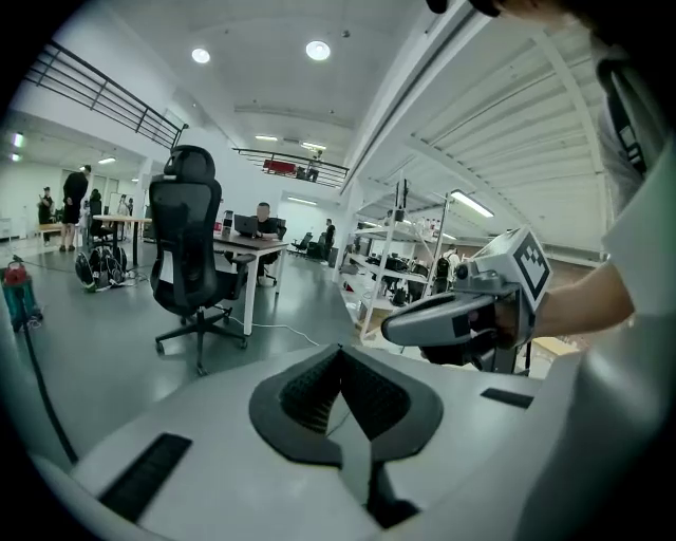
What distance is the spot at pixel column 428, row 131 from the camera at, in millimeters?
1567 mm
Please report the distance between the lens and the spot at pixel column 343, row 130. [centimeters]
544 cm
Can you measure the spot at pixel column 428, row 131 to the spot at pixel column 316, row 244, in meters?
4.87 m
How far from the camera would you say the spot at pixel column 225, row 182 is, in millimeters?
3469 mm
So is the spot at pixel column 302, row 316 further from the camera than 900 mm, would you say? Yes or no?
yes
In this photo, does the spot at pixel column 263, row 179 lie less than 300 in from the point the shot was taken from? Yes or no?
yes
